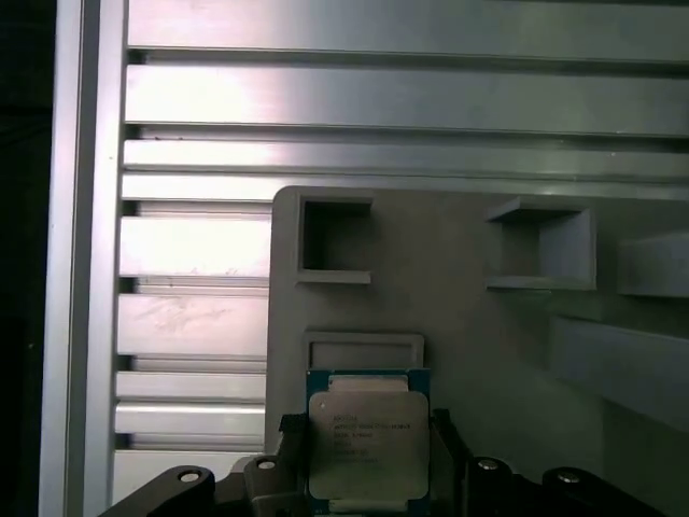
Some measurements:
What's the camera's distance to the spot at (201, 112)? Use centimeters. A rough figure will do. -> Approximately 22 cm.
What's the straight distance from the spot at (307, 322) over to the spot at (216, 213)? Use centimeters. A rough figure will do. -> Approximately 7 cm.
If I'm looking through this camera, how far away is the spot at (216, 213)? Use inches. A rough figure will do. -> Approximately 9 in.
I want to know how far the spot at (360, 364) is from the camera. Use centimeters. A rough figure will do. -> Approximately 20 cm.
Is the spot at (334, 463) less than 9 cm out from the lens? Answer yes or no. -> No.
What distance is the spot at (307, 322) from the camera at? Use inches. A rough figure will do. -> Approximately 8 in.
